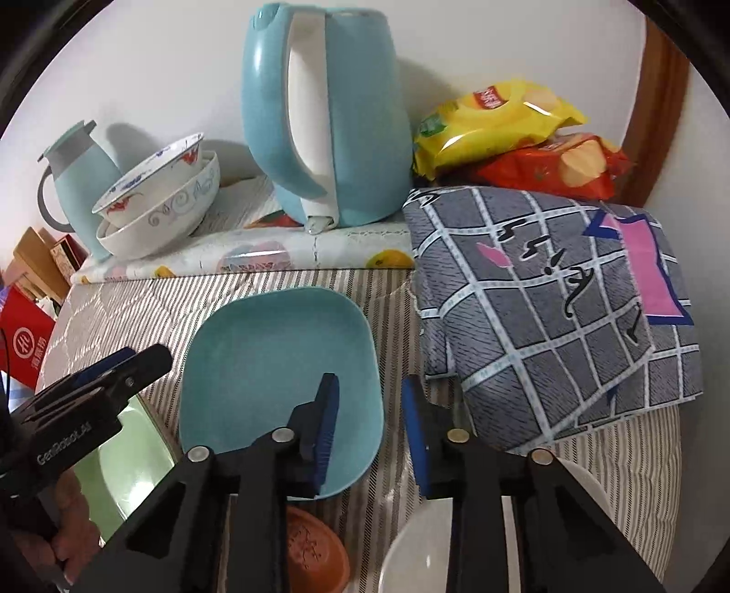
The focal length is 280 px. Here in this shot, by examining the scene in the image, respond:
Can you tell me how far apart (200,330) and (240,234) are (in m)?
0.12

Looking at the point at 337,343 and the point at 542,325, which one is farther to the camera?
the point at 337,343

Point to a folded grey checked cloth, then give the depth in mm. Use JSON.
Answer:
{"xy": [547, 297], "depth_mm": 158}

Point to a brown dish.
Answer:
(315, 551)

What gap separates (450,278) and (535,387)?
0.246 ft

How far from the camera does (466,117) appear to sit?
21.4 centimetres

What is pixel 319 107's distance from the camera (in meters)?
0.16

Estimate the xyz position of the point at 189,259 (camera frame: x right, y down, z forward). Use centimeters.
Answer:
(-18.5, -5.3, 24.0)

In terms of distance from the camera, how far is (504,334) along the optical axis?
0.415ft

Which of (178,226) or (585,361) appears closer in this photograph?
(585,361)

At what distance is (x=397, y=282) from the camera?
229mm

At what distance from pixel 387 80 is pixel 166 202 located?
237mm

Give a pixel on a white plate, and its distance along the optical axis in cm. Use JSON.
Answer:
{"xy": [410, 551], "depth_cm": 9.0}

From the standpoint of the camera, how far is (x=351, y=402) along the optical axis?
16.6 cm

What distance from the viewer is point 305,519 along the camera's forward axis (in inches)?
4.70

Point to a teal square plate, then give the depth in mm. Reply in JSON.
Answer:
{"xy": [273, 373], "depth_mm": 186}

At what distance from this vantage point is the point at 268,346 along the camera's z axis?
0.19 meters

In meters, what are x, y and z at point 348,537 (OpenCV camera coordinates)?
(-0.014, 0.141, 0.134)

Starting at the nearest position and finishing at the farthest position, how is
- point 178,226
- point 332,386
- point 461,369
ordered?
point 332,386, point 461,369, point 178,226

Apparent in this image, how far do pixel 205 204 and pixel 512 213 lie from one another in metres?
0.31

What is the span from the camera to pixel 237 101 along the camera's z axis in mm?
265
